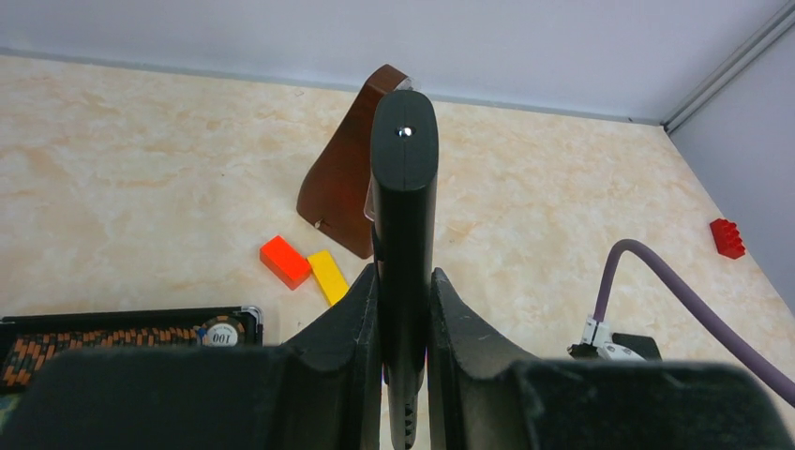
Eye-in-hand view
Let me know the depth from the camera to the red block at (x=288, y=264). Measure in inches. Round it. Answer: Close to 16 in.
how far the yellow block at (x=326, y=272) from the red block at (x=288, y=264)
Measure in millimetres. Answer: 42 mm
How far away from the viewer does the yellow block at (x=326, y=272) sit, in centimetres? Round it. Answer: I'd estimate 43 cm.
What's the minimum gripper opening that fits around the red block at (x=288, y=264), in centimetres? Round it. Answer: It's about 3 cm across.
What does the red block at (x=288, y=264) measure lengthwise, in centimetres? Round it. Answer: It's about 5 cm long.
